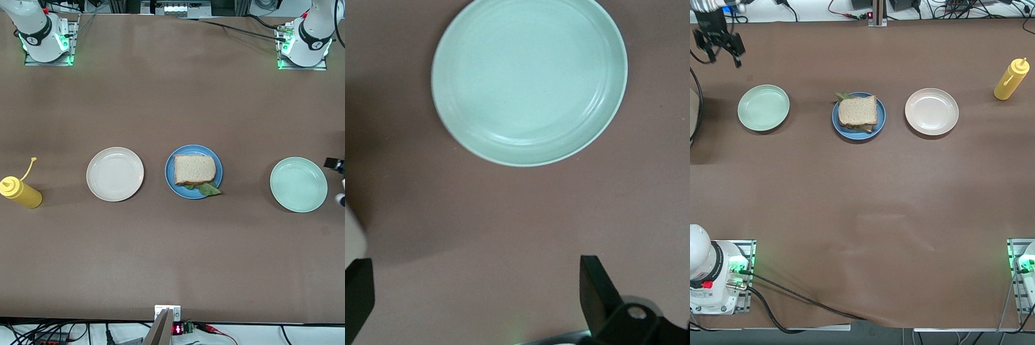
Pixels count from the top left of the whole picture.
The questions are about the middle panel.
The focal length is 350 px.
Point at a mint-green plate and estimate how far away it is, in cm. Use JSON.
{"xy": [529, 73], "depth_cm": 36.9}
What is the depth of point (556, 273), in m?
0.539
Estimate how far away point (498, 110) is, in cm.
38.6
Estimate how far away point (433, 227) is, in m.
0.474
